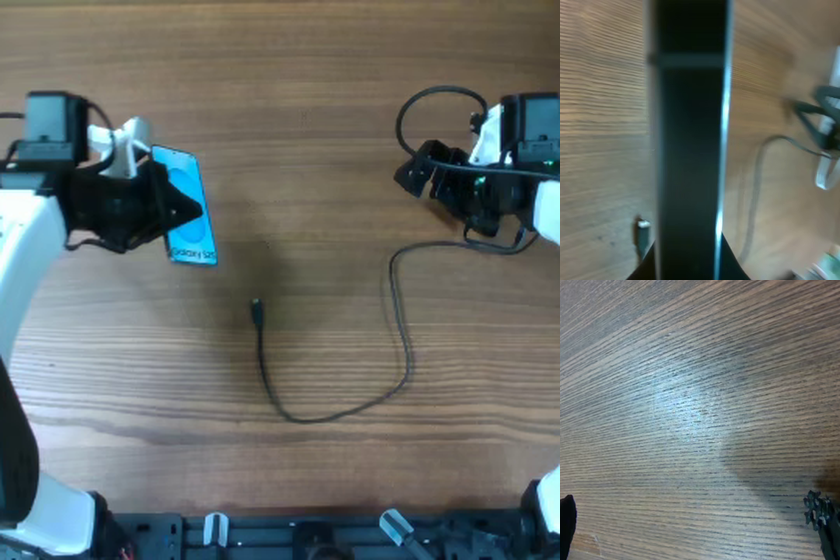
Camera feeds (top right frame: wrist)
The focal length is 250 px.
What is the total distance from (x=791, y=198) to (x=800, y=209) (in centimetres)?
6.2

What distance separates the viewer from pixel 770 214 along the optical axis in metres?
0.439

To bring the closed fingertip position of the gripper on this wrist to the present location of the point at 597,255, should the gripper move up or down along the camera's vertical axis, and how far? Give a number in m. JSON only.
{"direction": "down", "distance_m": 0.065}

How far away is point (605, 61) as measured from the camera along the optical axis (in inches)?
7.19

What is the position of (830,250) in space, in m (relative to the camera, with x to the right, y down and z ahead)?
(0.427, 0.364, 0.831)

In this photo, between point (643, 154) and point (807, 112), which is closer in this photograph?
point (643, 154)

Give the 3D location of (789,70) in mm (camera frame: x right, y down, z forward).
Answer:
(131, -102, 374)

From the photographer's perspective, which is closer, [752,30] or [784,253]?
[752,30]

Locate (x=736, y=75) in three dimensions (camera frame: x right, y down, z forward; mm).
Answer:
(42, -75, 292)

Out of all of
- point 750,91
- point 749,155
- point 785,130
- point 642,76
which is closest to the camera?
point 642,76

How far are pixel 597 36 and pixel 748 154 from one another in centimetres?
23.9

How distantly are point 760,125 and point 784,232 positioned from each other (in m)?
0.270

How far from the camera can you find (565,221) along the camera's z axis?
0.614 ft

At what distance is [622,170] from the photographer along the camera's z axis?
213mm

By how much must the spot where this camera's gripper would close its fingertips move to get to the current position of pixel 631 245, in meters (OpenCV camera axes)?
(-0.062, 0.066, 0.142)

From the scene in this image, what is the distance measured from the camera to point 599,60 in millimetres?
180

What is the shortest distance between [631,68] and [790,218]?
0.447 metres

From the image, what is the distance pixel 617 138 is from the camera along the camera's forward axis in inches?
7.98

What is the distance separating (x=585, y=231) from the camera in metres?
0.201

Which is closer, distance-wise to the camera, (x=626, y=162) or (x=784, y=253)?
(x=626, y=162)

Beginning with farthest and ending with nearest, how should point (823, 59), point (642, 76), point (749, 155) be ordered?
point (823, 59) → point (749, 155) → point (642, 76)

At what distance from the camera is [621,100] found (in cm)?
19.9

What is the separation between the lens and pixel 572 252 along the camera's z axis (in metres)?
0.196

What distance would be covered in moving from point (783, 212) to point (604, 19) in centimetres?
43.7

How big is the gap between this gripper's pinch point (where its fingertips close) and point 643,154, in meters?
0.139

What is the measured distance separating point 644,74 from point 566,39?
63 mm

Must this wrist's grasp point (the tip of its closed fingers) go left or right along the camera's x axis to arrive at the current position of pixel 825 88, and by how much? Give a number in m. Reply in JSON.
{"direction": "right", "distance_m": 0.155}
